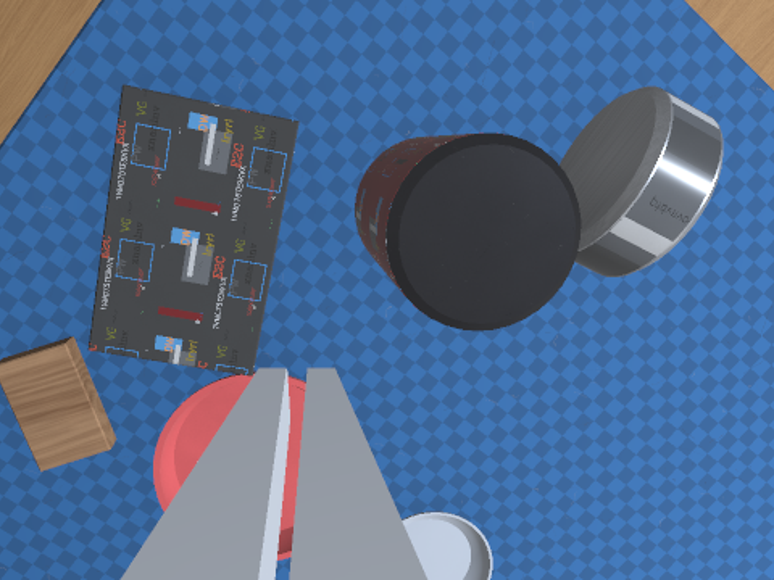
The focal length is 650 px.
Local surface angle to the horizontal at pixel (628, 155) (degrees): 90
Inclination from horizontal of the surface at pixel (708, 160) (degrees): 23
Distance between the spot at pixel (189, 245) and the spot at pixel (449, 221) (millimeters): 127
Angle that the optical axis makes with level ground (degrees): 74
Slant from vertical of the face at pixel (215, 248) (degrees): 90
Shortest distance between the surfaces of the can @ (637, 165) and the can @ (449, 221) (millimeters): 18
